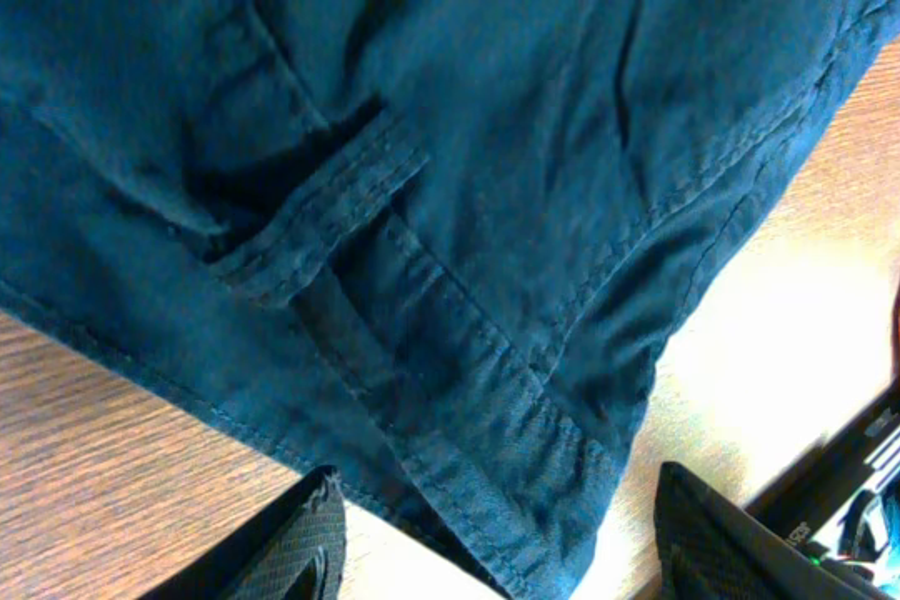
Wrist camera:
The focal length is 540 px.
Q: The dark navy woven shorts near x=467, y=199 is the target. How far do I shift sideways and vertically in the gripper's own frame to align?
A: 0.3 in to the left / 1.7 in up
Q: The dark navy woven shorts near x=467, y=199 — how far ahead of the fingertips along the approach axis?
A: Approximately 1.4 in
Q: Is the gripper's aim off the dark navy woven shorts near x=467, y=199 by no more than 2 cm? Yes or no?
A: No
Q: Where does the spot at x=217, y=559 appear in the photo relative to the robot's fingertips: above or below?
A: Below
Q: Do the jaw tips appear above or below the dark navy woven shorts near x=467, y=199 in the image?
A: Below
